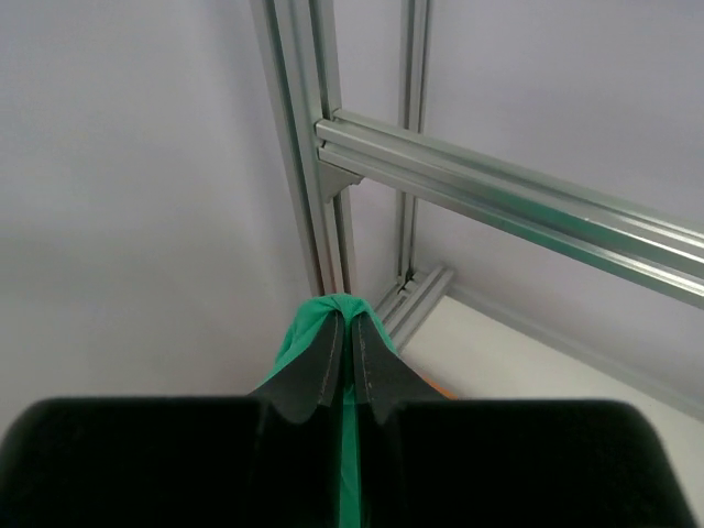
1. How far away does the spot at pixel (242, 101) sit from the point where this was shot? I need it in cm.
37.4 centimetres
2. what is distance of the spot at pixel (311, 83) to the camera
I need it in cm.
28.3 centimetres
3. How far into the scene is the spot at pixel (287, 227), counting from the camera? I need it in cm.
51.1 centimetres
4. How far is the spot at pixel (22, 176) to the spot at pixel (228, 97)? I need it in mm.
164 millimetres
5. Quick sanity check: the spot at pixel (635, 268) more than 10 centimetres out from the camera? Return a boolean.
True
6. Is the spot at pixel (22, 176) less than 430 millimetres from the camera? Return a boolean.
True
